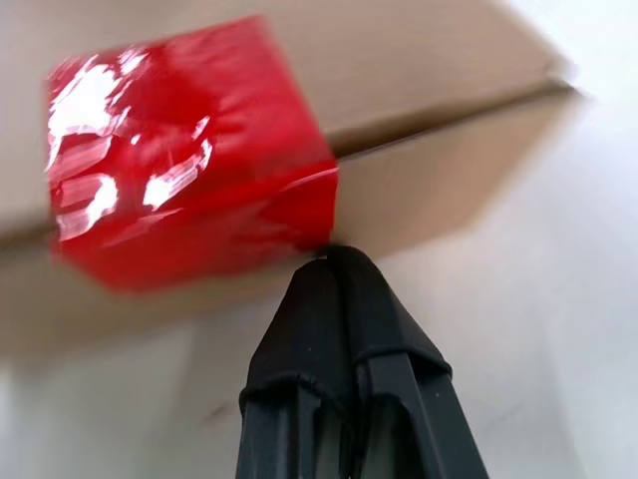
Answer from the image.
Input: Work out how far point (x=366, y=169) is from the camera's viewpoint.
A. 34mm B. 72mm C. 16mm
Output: B
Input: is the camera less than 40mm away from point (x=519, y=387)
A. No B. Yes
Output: A
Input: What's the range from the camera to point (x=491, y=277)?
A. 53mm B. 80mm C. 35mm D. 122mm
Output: D
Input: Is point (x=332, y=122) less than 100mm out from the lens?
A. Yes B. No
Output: A
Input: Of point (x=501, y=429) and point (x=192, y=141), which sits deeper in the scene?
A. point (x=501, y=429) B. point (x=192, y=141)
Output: A
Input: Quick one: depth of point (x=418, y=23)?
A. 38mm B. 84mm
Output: B
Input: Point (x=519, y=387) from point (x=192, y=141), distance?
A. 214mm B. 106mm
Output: B
